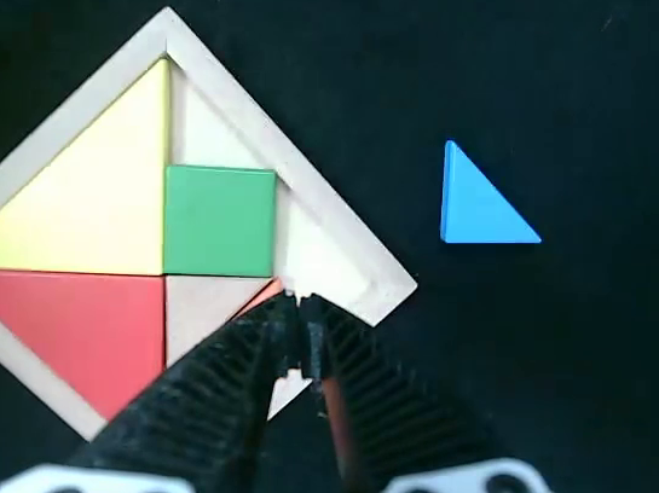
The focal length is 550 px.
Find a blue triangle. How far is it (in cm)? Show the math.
Position in the image: (477, 207)
Edge pixels: (441, 239), (496, 188)
Apparent size = √((496 − 441)² + (239 − 188)²) = 75 px
Physical size ≈ 2.5 cm
Distance = focal length × physical size ÷ apparent size = 550 × 2.5 ÷ 75 = 18.3 cm
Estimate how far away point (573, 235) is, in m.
0.20
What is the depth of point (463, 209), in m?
0.19
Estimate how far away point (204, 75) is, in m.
0.18
